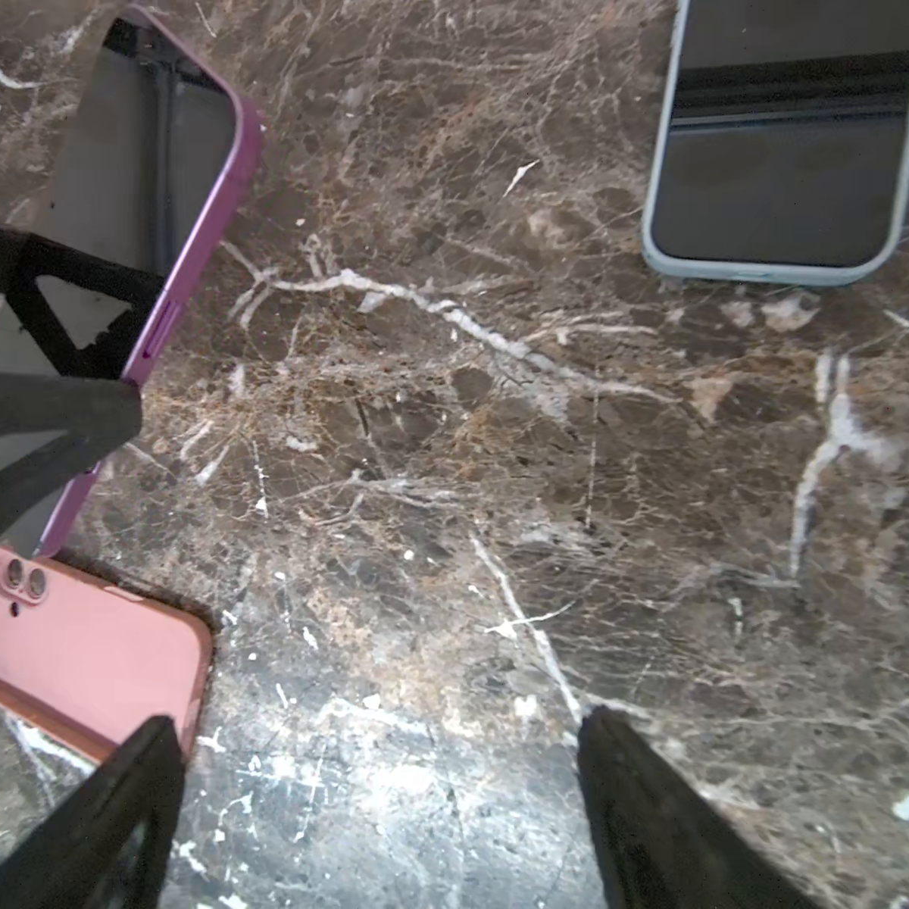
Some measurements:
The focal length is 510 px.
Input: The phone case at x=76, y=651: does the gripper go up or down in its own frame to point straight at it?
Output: down
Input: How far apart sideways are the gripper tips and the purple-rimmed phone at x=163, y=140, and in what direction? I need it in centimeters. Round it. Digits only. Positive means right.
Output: -6
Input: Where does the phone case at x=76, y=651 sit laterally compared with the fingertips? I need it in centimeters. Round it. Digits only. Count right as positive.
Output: -15
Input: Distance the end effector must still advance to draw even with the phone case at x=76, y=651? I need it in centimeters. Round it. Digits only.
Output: 13
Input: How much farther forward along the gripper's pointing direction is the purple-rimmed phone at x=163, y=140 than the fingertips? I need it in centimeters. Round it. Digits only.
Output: 9
